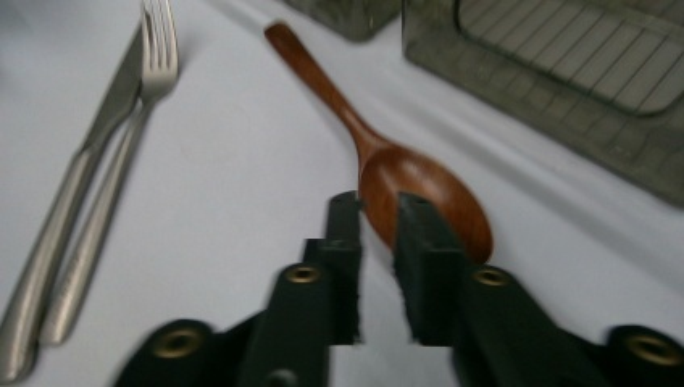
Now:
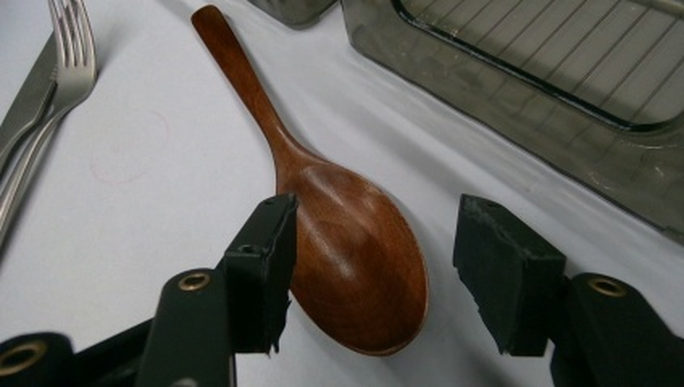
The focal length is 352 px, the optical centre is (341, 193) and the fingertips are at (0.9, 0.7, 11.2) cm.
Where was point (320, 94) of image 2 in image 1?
[380, 94]
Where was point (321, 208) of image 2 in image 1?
[398, 180]
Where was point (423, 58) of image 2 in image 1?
[468, 66]
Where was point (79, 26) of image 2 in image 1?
[165, 30]
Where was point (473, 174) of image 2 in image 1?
[510, 157]
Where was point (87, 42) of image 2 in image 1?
[171, 45]
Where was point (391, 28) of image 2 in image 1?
[441, 42]
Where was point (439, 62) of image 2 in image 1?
[482, 69]
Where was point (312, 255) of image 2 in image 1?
[392, 215]
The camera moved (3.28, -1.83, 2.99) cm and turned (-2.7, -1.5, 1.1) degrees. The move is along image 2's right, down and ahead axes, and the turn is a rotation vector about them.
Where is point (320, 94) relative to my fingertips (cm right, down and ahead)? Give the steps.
Same point in image 1: (380, 94)
Lens distortion: small
With the camera's turn undone = (380, 94) rotated by (2.7, 1.5, -1.1) degrees = (388, 75)
Parallax in x = 388 - 320 = 68 px
Pixels from centre = 388 - 341 = 47 px
Depth = (focal length * move right - pixels from centre * move ahead) / parallax = (352 * 3.28 - 47 * 2.99) / 68 = (1154.56 - 140.53) / 68 = 1014.03 / 68 = 14.9 cm
Right of the camera = (x - centre x) * depth / focal length = (320 - 341) * 14.9 / 352 = -0.9 cm
Down from the camera = (y - centre y) * depth / focal length = (94 - 193) * 14.9 / 352 = -4.2 cm
Offset = (right, down, depth) - fingertips = (-0.9, -4.2, 14.9) - (0.9, 0.7, 11.2) = (-1.8, -4.9, 3.7) cm
Between the fingers? no
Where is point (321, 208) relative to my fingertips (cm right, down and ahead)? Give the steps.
Same point in image 1: (398, 180)
Lens distortion: small
With the camera's turn undone = (398, 180) rotated by (2.7, 1.5, -1.1) degrees = (407, 162)
Parallax in x = 407 - 321 = 86 px
Pixels from centre = 407 - 341 = 66 px
Depth = (focal length * move right - pixels from centre * move ahead) / parallax = (352 * 3.28 - 66 * 2.99) / 86 = (1154.56 - 197.34) / 86 = 957.22 / 86 = 11.1 cm
Right of the camera = (x - centre x) * depth / focal length = (321 - 341) * 11.1 / 352 = -0.6 cm
Down from the camera = (y - centre y) * depth / focal length = (208 - 193) * 11.1 / 352 = 0.5 cm
Offset = (right, down, depth) - fingertips = (-0.6, 0.5, 11.1) - (0.9, 0.7, 11.2) = (-1.5, -0.2, -0.1) cm
Between the fingers? yes
